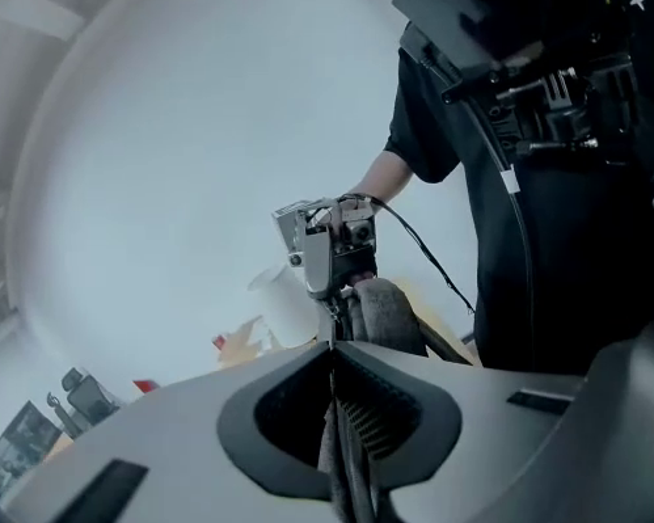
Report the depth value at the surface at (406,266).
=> about 31.5 in
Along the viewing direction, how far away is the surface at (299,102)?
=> about 24.2 in
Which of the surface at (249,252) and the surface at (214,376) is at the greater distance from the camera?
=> the surface at (249,252)
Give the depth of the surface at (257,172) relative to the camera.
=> about 27.8 in
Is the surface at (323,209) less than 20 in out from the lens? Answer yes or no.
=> yes
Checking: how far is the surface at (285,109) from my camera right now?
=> about 24.4 in
